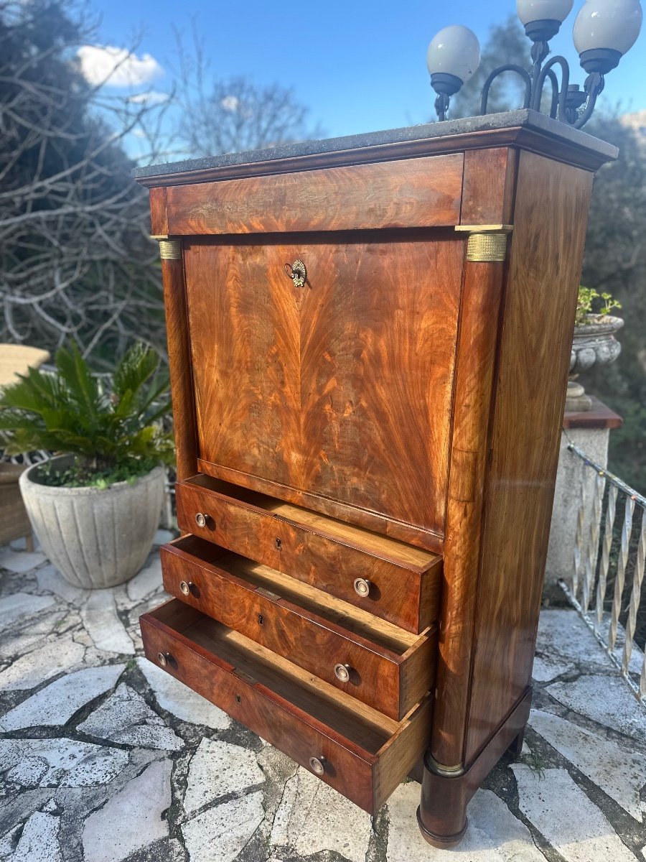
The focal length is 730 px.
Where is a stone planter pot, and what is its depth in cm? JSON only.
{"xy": [94, 525], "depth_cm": 265.9}
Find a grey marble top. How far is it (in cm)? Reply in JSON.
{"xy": [391, 136], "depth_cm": 132.9}
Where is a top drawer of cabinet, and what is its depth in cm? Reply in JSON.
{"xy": [319, 200], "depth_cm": 148.6}
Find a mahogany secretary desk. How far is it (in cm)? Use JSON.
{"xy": [367, 441], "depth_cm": 158.5}
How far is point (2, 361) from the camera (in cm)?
333.4
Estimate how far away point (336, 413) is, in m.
1.626
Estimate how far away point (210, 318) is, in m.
1.840
